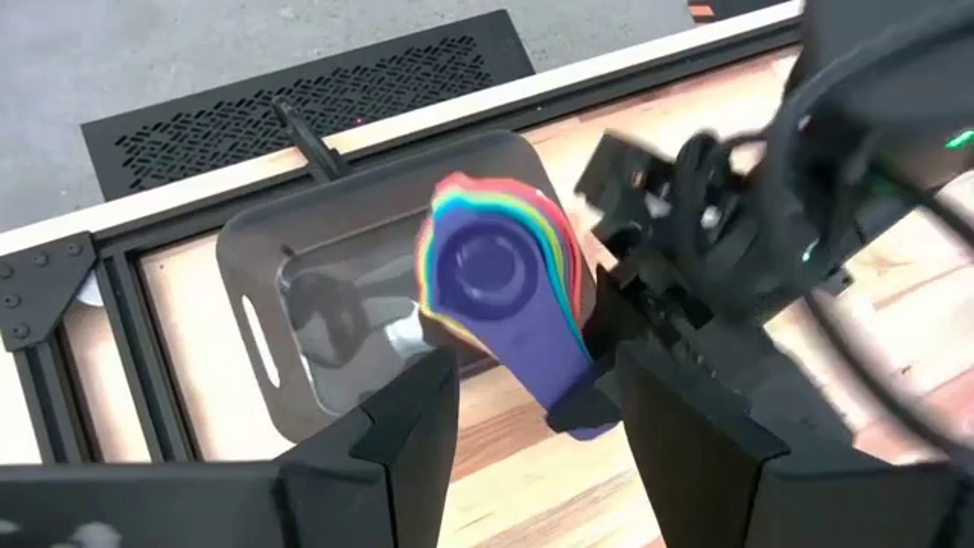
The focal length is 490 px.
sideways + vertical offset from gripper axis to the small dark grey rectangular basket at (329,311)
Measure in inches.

4.6 left and 3.0 down

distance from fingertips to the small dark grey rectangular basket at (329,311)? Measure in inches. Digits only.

9.6

